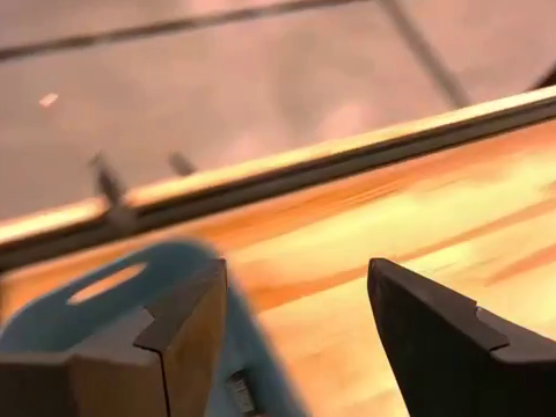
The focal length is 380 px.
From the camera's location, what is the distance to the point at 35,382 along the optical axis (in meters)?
0.034

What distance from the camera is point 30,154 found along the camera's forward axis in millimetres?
1311

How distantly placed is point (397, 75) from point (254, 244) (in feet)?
5.215

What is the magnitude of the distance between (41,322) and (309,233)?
215 mm

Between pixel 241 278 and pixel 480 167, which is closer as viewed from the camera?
pixel 241 278

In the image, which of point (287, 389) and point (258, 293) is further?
point (258, 293)

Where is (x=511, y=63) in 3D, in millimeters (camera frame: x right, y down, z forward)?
(1110, -692, 1802)

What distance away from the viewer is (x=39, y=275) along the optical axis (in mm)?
296

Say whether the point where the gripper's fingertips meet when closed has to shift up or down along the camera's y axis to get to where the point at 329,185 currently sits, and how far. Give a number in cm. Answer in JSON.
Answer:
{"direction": "up", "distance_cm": 4.2}

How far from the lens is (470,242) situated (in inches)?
13.96

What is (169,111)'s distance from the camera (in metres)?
1.468

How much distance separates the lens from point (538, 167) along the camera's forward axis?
404mm

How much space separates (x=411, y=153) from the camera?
38.8 centimetres

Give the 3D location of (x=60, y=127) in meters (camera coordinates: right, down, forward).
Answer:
(-0.812, -0.301, 1.377)

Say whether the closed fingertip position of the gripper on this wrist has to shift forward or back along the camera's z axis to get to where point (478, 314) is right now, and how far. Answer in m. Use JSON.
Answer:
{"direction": "back", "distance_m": 0.037}

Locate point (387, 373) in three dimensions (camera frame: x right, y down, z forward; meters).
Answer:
(0.086, 0.130, 0.295)

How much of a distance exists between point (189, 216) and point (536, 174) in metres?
0.362

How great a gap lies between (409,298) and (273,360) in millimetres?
215

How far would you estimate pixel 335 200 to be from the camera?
35.8 cm

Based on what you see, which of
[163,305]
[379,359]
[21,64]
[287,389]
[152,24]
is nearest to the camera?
[163,305]

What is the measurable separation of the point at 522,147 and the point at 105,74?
5.088 feet

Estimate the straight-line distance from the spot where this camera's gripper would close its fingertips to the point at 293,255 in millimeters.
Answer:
221

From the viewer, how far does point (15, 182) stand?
1.257 metres

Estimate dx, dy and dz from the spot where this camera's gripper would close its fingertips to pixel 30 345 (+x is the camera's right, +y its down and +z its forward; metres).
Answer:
(-0.153, 0.061, 0.105)

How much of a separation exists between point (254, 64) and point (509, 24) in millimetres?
1357

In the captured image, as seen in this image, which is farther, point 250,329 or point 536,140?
point 536,140

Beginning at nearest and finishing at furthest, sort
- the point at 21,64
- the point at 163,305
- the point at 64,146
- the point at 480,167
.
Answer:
the point at 163,305
the point at 480,167
the point at 64,146
the point at 21,64
